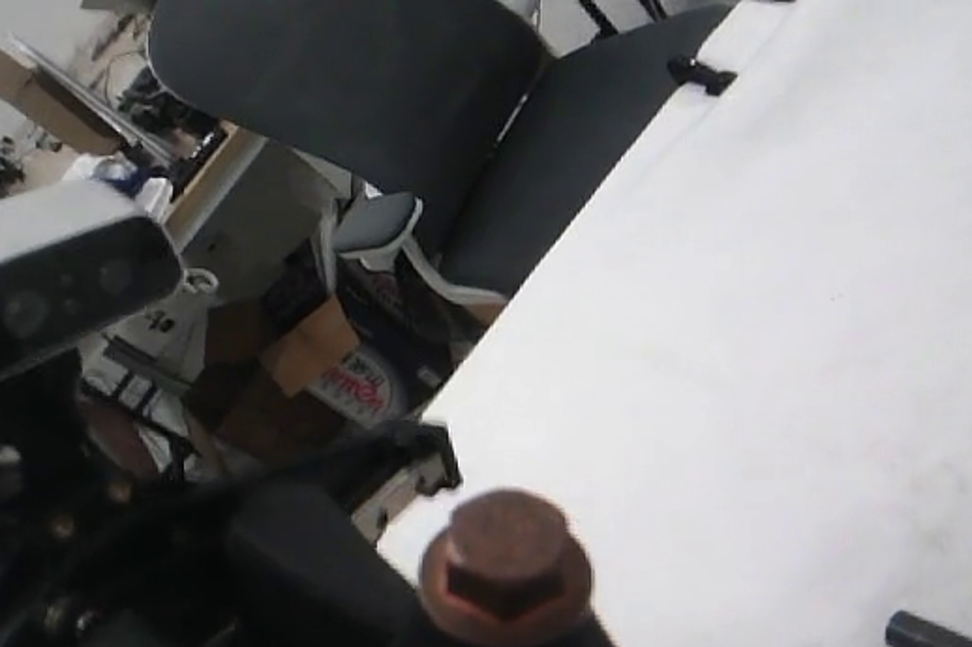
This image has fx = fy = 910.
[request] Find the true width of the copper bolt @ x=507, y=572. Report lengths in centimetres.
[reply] 1.9 cm.
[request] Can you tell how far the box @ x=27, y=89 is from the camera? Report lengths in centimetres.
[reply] 174.4 cm.
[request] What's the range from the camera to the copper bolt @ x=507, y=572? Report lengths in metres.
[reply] 0.099 m.
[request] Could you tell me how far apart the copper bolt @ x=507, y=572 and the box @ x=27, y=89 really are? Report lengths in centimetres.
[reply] 197.8 cm.
